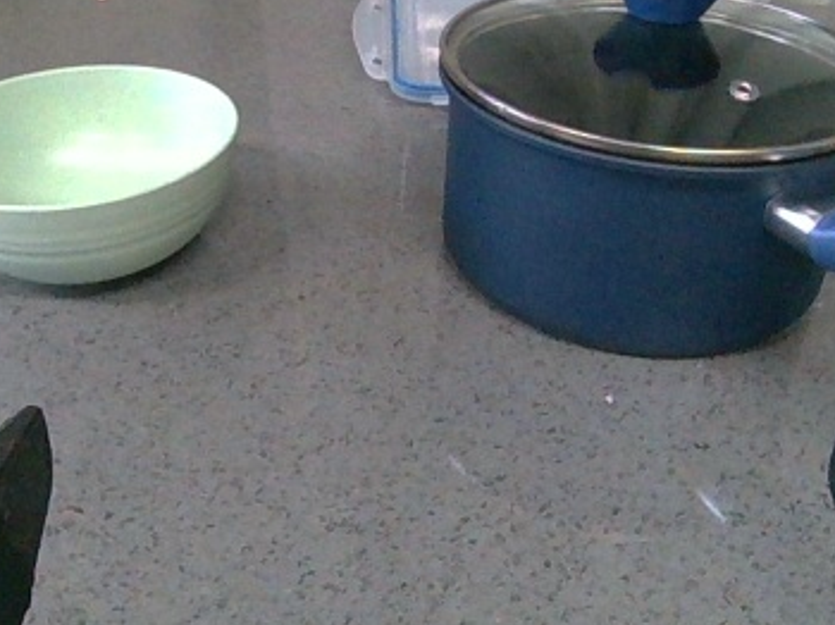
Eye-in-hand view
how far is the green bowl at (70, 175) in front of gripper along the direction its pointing around 316mm
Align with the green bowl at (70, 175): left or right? left
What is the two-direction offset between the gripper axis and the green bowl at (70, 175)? left: 136mm; down: 132mm
